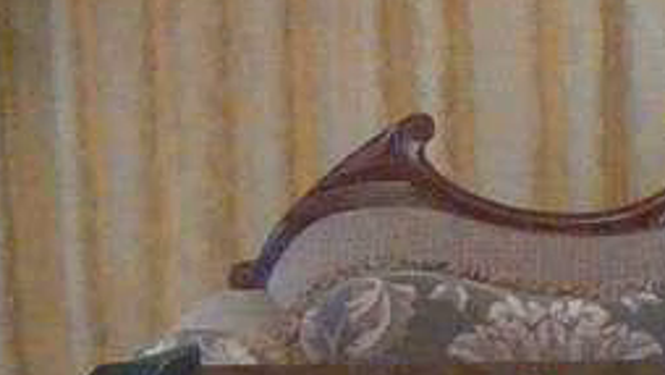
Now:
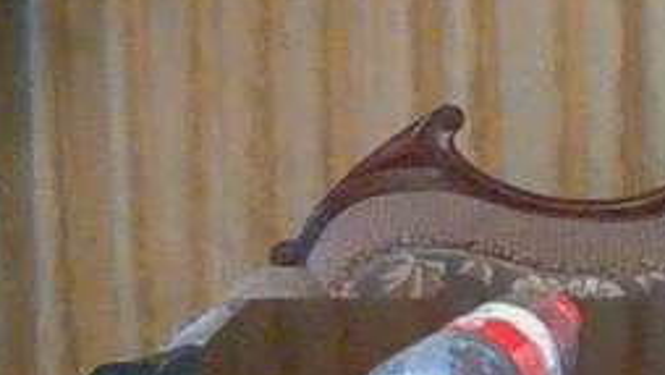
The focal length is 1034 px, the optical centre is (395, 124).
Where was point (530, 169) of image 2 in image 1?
[507, 180]
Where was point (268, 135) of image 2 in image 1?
[228, 145]
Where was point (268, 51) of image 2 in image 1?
[226, 56]
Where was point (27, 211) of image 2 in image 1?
out of view
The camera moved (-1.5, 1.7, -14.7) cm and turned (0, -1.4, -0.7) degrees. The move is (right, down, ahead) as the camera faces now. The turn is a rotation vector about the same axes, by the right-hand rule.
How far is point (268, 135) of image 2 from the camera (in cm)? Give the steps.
Same point in image 1: (228, 145)
Lens distortion: small
Corrected for the turn = (228, 145) rotated by (0, 1.4, 0.7) degrees = (254, 143)
Shift in x = 254 - 268 = -14 px
Pixels from centre = 254 - 395 = -141 px
Depth = (focal length * move right - pixels from centre * move ahead) / shift = (1034 * (-1.5) - (-141) * (-14.7)) / (-14) = (-1551 - 2072.7) / (-14) = -3623.7 / (-14) = 258.8 cm
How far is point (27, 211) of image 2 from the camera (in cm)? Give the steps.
Same point in image 1: out of view, so can't triangulate
Depth by eye ≈ 260.3 cm
